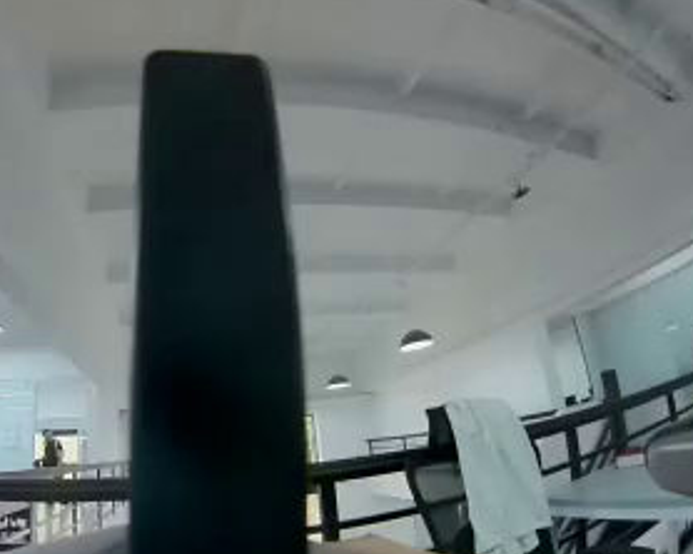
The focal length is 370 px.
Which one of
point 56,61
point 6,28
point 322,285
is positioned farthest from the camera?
point 322,285

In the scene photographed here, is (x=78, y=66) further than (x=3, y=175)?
Yes

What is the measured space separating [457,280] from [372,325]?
1846 millimetres

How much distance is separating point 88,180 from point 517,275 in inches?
218.82

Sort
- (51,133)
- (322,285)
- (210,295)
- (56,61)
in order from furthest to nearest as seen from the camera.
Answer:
(322,285), (51,133), (56,61), (210,295)

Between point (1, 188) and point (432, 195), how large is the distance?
179.92 inches

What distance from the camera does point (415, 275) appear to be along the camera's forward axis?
649.2cm

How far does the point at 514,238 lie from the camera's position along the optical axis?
18.863 ft

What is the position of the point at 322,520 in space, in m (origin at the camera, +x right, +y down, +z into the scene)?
(-0.025, 0.871, 1.246)

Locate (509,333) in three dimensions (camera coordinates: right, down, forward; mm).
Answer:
(2437, 762, 5896)

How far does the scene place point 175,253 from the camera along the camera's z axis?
6.2 centimetres

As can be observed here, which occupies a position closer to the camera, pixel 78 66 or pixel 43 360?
pixel 78 66

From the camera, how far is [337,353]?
7990 mm

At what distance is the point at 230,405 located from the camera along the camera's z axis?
58mm

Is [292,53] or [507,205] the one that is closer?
[292,53]

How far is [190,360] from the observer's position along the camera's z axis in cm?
5.7

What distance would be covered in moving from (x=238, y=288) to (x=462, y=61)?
11.918ft

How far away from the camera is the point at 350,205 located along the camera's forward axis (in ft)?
15.142

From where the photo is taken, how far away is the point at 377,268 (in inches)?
238.82

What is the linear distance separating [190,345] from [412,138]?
4121 millimetres

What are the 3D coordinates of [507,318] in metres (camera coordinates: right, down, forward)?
(2.355, 0.544, 5.831)

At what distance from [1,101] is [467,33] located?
3.163m

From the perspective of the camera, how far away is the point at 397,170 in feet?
14.215
